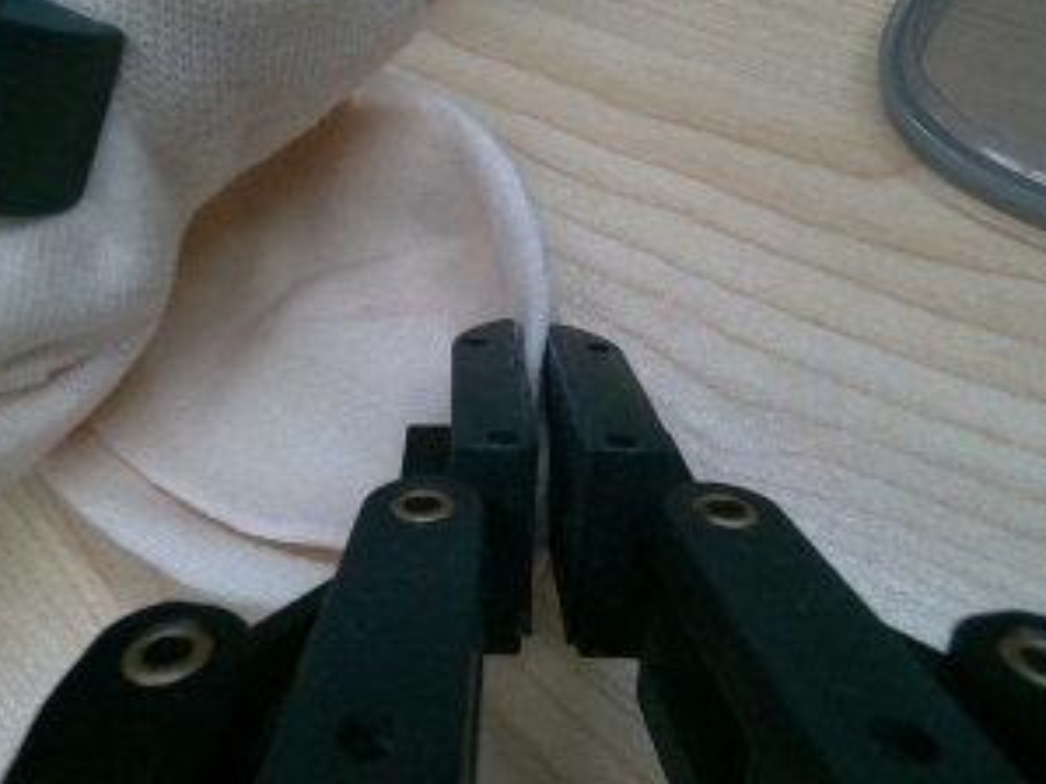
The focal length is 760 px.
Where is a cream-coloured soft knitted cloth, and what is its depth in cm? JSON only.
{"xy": [362, 250], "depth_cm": 12.5}
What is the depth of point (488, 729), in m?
0.095
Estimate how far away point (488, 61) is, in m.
0.160
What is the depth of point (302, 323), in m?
0.117
